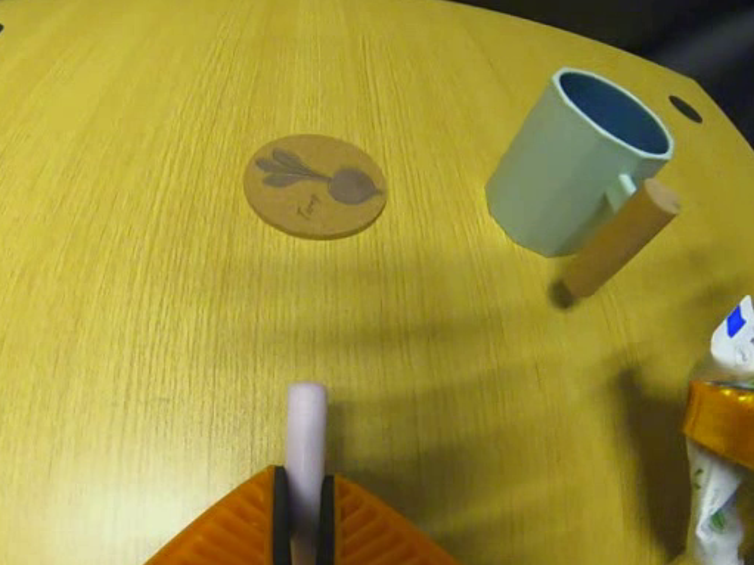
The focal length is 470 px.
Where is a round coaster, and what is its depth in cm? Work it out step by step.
Location: (315, 177)
Edges: (244, 186), (382, 186)
Apparent span = 382 - 244 = 138 px
Physical span ≈ 6.9 cm
Distance from the camera = focal length · physical span / apparent span = 470 · 6.9 / 138 = 23.5 cm
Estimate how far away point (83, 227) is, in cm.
19.8
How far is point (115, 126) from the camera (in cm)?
23.6
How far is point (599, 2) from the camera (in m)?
0.371
